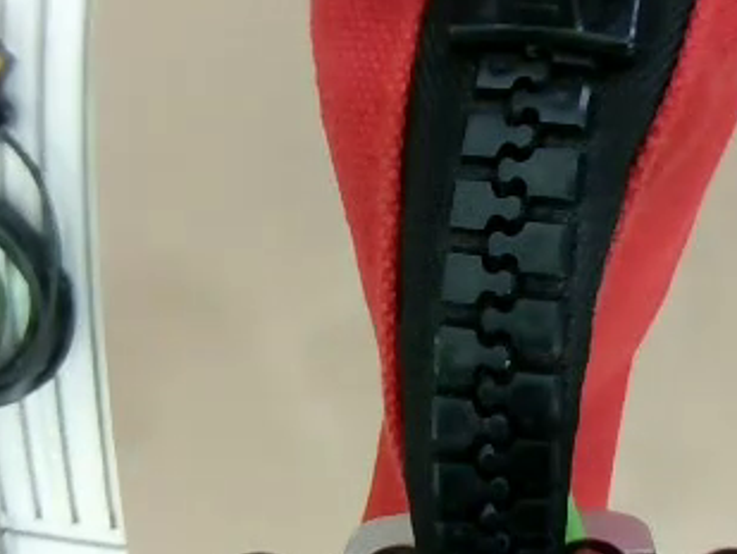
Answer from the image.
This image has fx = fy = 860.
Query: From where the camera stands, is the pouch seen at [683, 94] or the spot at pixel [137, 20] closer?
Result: the pouch seen at [683, 94]
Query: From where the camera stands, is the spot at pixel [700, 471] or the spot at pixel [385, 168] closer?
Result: the spot at pixel [385, 168]
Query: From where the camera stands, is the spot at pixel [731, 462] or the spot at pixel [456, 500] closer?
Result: the spot at pixel [456, 500]
